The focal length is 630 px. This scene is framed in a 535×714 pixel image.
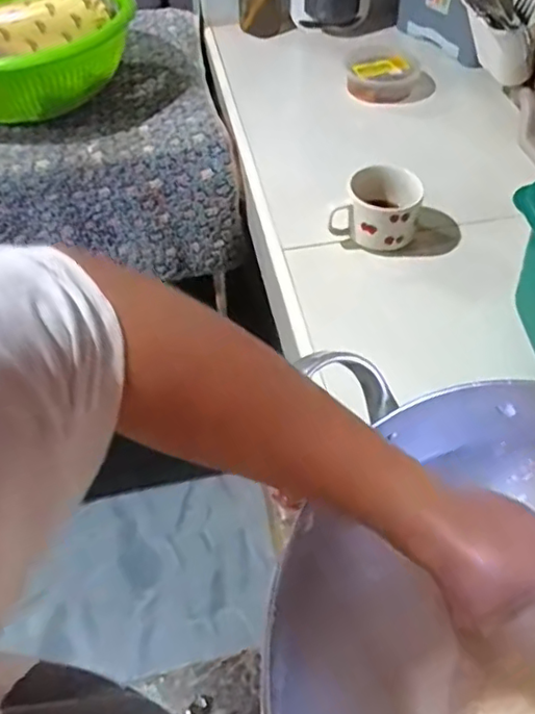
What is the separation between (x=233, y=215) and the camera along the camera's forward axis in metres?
0.896

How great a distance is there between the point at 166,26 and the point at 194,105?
0.988 feet

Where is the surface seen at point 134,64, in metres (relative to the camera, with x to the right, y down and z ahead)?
(-0.217, -0.479, 0.999)

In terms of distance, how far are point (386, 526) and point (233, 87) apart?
2.831ft

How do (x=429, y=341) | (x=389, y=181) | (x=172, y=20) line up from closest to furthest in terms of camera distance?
1. (x=389, y=181)
2. (x=429, y=341)
3. (x=172, y=20)

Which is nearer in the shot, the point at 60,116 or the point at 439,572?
the point at 439,572

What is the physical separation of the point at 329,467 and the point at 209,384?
7.4 centimetres

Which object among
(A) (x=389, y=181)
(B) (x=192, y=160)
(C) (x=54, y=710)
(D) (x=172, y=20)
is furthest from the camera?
(D) (x=172, y=20)

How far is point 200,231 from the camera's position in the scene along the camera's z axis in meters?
0.902

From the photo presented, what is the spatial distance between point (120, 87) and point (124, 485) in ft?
2.945

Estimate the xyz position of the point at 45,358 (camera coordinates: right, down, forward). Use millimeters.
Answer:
(-82, 0, 237)

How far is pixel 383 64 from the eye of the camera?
0.918 metres

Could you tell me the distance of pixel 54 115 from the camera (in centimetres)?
89.3

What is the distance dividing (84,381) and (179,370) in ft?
0.126

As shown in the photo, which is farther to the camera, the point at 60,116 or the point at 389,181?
the point at 60,116

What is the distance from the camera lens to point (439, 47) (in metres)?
1.055

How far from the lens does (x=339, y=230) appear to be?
27.82 inches

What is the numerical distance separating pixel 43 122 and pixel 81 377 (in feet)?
2.549

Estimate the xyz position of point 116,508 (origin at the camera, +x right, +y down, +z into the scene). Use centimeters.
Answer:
(-34.4, 34.2, 147.9)

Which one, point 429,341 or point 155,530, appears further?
point 155,530

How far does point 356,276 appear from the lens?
2.408ft

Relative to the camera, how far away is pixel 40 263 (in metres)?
0.263

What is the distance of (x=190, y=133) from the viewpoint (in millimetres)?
862
